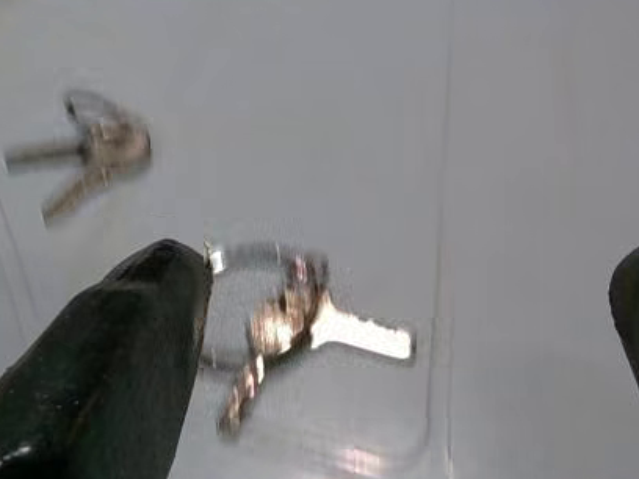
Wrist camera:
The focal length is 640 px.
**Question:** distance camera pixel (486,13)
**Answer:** Roughly 28.0 cm

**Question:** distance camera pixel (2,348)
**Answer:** Roughly 17.4 cm

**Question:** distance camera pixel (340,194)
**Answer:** Roughly 20.6 cm

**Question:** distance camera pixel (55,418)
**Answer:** Roughly 6.2 cm

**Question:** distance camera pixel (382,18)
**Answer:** Roughly 27.9 cm

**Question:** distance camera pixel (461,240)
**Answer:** Roughly 19.1 cm

